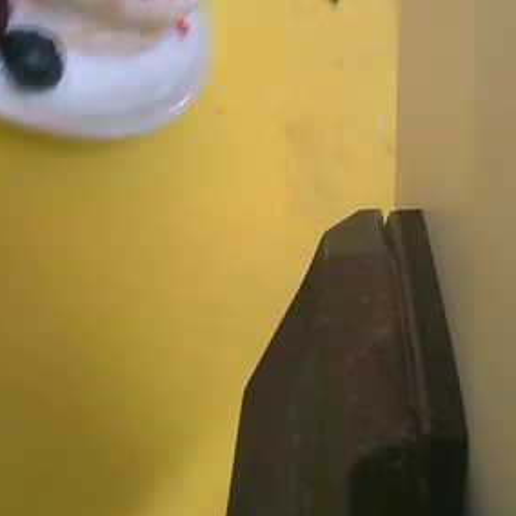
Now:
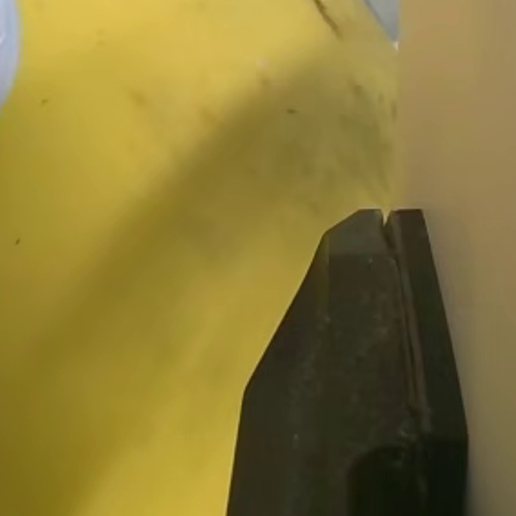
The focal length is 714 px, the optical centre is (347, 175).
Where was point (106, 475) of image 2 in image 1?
hidden
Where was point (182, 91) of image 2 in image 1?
[323, 132]
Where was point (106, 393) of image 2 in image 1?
[249, 362]
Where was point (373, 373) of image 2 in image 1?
on the gripper
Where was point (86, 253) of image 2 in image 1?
[241, 243]
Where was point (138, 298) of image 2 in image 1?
[279, 292]
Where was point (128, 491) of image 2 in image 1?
hidden
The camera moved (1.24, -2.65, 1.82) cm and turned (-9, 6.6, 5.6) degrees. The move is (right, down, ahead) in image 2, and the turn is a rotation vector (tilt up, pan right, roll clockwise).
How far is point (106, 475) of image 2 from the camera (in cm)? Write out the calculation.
In image 1: hidden, so can't triangulate
Depth by eye ≈ 14.5 cm
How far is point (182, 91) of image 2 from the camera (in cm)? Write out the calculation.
In image 1: (323, 132)
Lens distortion: small
Corrected for the turn = (323, 132) rotated by (9, -6.6, -5.6) degrees = (229, 23)
Shift in y = 23 − 91 = -68 px
Pixels from centre = 23 − 175 = -152 px
Depth = (focal length × move down − pixels from centre × move ahead) / shift = (714 × (-2.65) − (-152) × 1.82) / (-68) = (-1892.1 − (-276.64)) / (-68) = -1615.46 / (-68) = 23.8 cm
